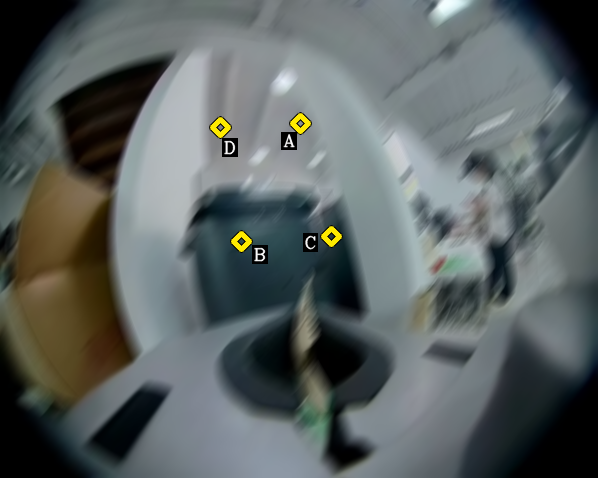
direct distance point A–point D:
109 inches
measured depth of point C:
36 inches
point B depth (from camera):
17 inches
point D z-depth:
137 inches
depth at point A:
169 inches
